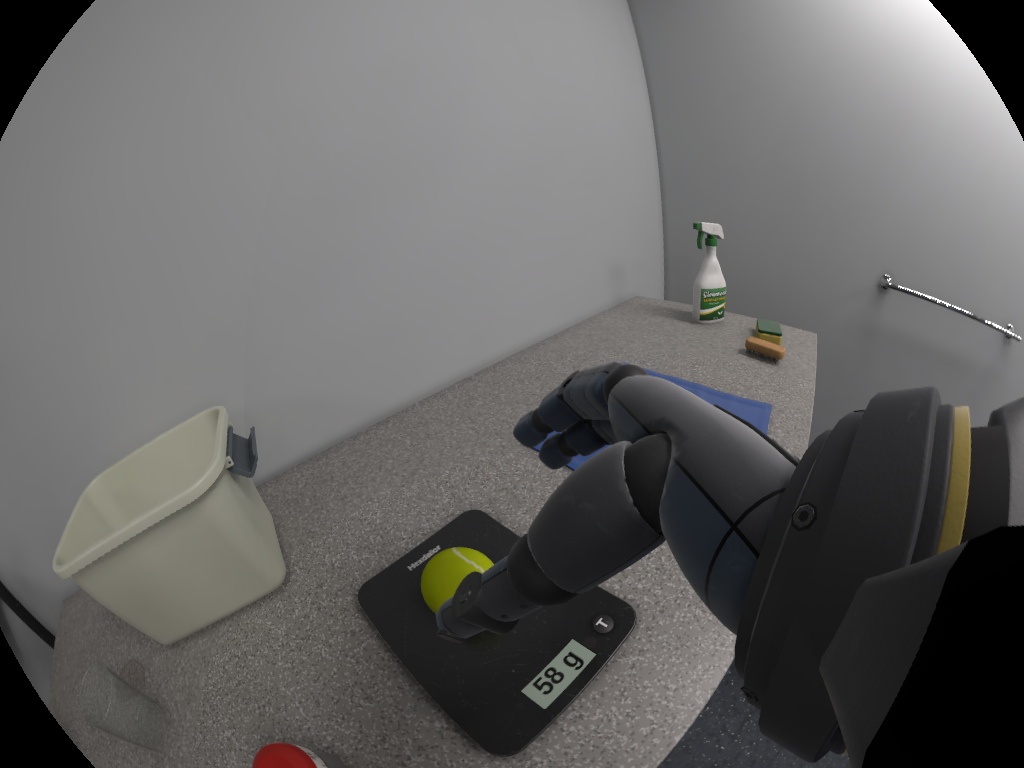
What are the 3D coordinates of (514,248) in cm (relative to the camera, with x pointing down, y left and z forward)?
(-29.2, -0.5, 69.8)

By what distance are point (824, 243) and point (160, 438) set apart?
1608 mm

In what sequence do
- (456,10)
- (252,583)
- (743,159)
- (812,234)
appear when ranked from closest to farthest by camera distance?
(252,583) → (456,10) → (812,234) → (743,159)

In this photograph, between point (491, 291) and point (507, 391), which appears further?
point (491, 291)

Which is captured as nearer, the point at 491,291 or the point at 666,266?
the point at 491,291

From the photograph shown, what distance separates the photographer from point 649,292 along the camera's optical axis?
3.837 ft

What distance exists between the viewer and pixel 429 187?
52.7 cm

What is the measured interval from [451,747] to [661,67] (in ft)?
5.481

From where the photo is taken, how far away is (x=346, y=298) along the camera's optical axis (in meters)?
0.494

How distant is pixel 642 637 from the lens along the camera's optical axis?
219 mm

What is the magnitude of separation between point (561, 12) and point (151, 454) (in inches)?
51.88

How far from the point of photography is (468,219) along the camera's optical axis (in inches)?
23.70

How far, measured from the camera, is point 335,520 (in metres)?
0.382

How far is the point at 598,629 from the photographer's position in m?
0.219

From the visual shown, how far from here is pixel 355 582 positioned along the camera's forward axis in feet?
0.981

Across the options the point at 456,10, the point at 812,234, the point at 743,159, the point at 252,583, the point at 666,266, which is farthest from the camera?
the point at 666,266

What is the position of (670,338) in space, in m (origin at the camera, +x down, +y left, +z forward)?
(-0.108, -0.376, 0.746)

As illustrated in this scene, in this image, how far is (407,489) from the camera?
16.83 inches

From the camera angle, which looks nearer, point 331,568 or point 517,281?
point 331,568

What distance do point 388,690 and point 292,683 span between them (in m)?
0.104

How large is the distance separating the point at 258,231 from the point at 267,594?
482mm

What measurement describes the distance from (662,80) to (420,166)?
41.73 inches

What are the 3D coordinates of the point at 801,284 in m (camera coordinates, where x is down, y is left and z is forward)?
(-0.333, -0.970, 0.820)
